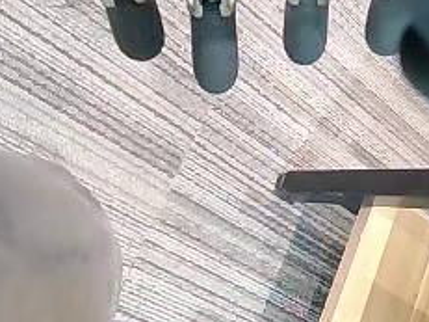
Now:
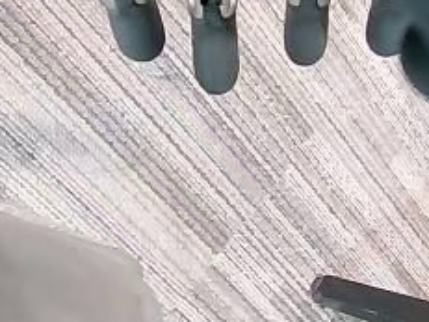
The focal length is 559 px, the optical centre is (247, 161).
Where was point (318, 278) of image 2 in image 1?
[281, 176]
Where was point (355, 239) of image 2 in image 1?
[308, 130]
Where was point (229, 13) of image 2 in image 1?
on the gripper
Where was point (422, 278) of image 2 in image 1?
[380, 152]
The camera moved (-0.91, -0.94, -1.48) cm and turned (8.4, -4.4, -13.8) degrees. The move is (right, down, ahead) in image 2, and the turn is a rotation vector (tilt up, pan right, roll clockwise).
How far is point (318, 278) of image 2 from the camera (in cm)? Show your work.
Same point in image 1: (281, 176)
Lens distortion: small
With the camera's turn undone = (281, 176) rotated by (-8.4, 4.4, 13.8) degrees = (310, 272)
Disparity in x = 310 - 318 = -8 px, too small to triangulate
Depth by eye ~ 51.8 cm
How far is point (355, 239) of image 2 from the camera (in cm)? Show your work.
Same point in image 1: (308, 130)
Lens distortion: small
With the camera's turn undone = (308, 130) rotated by (-8.4, 4.4, 13.8) degrees = (348, 232)
Disparity in x = 348 - 355 = -7 px, too small to triangulate
Depth by eye ~ 54.6 cm
